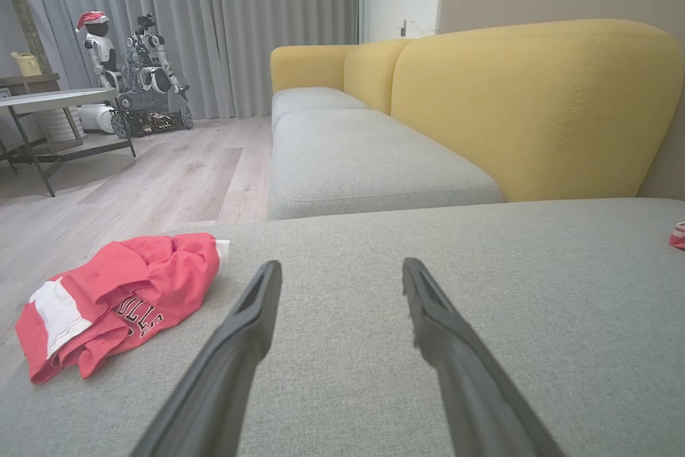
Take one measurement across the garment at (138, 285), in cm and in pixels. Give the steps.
Actual size: about 20.7 cm
Edges: (25, 353), (216, 240)
Size in the image = sqrt((216 - 25)^2 + (353 - 240)^2) = 222 px
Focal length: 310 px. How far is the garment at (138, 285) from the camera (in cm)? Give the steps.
Depth = focal length * actual size / size in the image = 310 * 20.7 / 222 = 28.9 cm
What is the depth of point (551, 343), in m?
0.272
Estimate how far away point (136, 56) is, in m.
2.785
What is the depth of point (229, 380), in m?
0.066
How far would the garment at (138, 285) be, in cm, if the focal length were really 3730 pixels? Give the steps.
Depth = focal length * actual size / size in the image = 3730 * 20.7 / 222 = 347.8 cm
